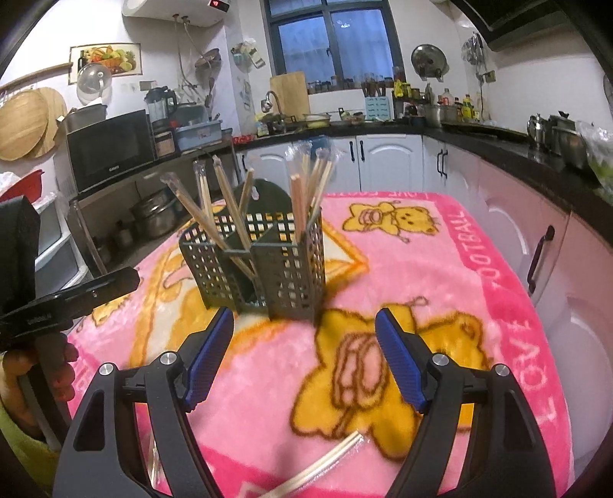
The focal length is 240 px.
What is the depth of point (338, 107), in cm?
164.8
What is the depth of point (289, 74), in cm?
159.0
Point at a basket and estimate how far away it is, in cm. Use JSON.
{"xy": [286, 287], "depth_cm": 26.2}
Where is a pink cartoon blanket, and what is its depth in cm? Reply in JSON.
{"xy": [294, 388], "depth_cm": 20.5}
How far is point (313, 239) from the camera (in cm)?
25.4
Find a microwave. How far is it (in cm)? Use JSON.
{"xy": [128, 149], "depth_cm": 71.8}
